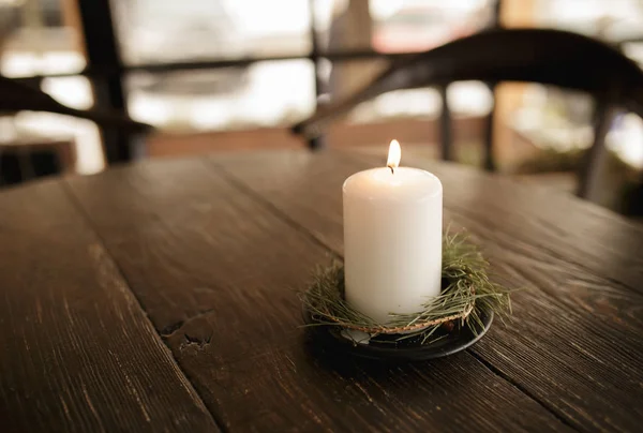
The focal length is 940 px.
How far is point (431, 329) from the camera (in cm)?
65.0
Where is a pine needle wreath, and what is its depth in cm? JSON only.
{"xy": [436, 311], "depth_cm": 64.3}
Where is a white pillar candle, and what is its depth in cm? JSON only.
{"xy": [392, 239], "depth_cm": 63.2}
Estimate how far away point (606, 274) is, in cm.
76.7
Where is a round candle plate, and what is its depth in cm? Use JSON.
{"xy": [398, 345], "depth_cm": 64.0}
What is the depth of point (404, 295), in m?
0.642
